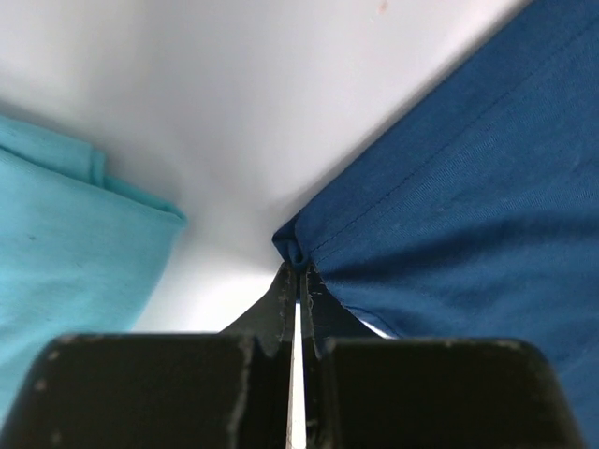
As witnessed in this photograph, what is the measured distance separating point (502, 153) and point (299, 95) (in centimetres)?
8.0

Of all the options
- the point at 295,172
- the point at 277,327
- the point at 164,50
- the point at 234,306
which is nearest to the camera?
the point at 277,327

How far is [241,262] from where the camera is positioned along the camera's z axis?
0.484 feet

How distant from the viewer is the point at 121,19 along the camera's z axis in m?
0.10

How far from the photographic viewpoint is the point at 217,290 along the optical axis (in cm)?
15.3

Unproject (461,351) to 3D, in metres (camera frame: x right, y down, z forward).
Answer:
(0.014, 0.011, 0.032)

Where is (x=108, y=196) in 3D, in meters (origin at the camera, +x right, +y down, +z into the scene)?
(-0.062, -0.009, 0.114)

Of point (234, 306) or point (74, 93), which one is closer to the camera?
point (74, 93)

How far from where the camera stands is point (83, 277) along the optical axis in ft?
0.41

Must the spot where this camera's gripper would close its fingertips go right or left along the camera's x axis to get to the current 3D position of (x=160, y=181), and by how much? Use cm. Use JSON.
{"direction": "left", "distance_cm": 4.8}

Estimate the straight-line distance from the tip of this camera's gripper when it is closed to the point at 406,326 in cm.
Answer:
6.3

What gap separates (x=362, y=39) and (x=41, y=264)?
0.418 feet

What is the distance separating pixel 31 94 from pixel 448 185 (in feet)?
0.47

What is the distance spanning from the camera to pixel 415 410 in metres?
0.03

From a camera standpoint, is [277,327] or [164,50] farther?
[164,50]

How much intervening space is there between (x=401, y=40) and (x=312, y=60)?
0.095 ft

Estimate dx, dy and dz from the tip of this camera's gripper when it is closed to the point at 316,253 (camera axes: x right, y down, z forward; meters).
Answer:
(0.007, -0.007, -0.004)

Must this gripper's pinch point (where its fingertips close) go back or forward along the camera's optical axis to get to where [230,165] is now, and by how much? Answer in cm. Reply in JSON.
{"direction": "back", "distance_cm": 2.3}

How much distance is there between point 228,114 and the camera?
118 mm

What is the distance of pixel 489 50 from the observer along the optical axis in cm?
11.9

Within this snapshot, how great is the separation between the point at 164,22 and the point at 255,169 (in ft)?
0.17

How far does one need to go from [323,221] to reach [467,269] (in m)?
0.07

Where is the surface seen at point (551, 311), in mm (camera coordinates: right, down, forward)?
(126, 43, 181)

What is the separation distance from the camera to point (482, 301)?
169mm

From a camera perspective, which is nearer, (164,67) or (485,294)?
(164,67)

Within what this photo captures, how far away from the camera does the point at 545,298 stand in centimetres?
17.5

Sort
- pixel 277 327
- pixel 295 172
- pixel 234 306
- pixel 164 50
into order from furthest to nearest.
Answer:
pixel 234 306
pixel 295 172
pixel 164 50
pixel 277 327
